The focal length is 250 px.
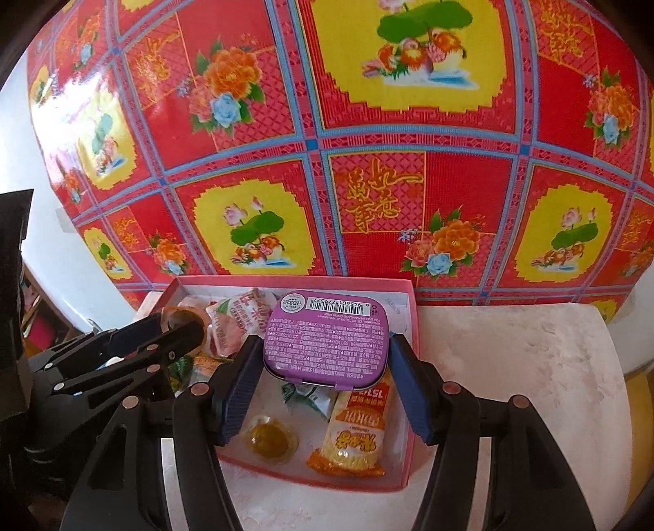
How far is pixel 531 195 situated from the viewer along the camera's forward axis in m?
0.134

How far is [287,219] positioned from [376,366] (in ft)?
0.451

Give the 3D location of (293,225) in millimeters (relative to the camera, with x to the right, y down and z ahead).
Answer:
(-28, -39, 200)

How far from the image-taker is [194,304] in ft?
0.822

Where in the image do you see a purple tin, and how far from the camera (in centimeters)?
(323, 339), 10.9 centimeters

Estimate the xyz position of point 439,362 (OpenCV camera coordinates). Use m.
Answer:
(0.092, 0.074, 0.184)

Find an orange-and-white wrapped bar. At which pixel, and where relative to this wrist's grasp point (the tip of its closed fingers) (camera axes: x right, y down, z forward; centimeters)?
(356, 437), offset (1.7, 6.7, 0.4)

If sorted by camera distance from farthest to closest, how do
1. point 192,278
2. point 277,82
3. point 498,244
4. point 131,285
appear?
point 131,285 → point 192,278 → point 498,244 → point 277,82

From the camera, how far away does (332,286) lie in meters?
0.236

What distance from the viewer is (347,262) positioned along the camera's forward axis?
0.218 metres

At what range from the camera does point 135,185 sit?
7.38 inches

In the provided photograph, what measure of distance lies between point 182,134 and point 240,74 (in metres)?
0.069

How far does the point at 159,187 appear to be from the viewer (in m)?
0.189

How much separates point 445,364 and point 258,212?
19.9cm

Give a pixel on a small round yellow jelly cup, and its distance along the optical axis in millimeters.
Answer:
(270, 441), 144 millimeters

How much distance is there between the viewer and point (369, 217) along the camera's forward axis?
18.3 cm

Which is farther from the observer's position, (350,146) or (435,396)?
(350,146)

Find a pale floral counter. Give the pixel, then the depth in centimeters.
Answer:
(511, 368), 16.0 centimeters

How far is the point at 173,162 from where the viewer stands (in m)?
0.169

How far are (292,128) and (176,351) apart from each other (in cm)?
15.6
